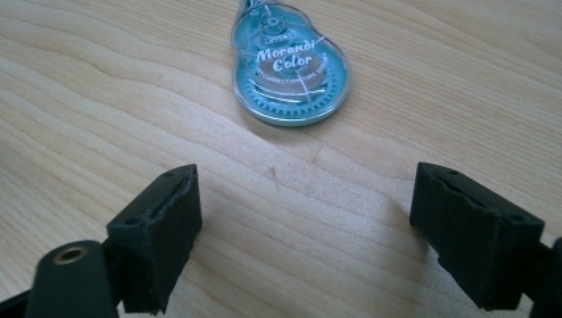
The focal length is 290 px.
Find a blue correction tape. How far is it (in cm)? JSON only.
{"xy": [292, 78], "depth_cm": 11.9}
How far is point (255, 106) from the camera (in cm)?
12.1
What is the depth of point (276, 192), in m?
0.109
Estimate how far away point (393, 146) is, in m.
0.120
